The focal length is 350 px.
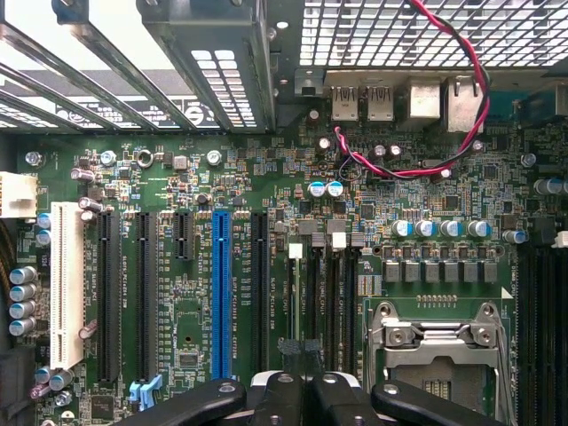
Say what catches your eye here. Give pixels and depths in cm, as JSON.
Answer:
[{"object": "green motherboard", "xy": [267, 178], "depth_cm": 19.4}, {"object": "thin green ram stick", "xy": [297, 306], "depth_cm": 18.8}]

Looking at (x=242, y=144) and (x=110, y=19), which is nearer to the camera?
(x=110, y=19)

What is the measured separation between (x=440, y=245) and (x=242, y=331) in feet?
0.391

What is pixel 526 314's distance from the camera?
0.189 metres

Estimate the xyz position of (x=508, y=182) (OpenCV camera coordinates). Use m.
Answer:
(0.125, -0.019, 0.192)

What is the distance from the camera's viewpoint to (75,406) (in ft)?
0.635

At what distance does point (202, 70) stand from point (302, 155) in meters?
0.092

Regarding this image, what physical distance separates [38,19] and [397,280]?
179 millimetres

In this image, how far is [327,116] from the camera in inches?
7.53

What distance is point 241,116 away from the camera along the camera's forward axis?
0.164 m

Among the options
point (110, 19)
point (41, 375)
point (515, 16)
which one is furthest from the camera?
point (41, 375)

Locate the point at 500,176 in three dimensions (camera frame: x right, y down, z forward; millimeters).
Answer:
(121, -23, 193)

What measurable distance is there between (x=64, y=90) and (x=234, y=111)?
0.068 meters

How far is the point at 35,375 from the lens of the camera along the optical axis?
7.31 inches

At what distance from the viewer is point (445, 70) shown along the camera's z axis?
0.158 m

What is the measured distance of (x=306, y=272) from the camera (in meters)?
0.192

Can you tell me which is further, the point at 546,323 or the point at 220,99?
the point at 546,323

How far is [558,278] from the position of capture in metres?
0.187
